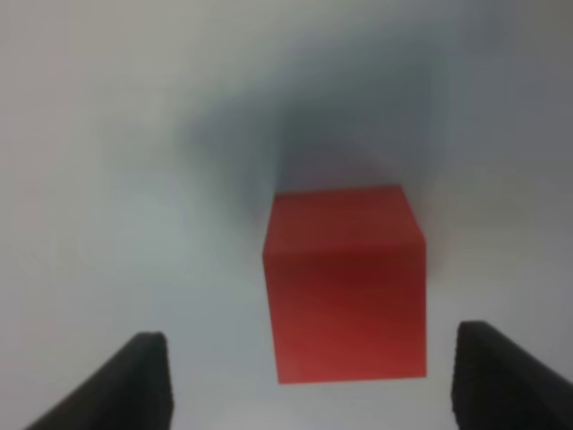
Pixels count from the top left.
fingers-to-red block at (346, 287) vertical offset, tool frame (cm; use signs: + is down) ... -1
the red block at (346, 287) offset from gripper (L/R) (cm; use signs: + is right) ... +1
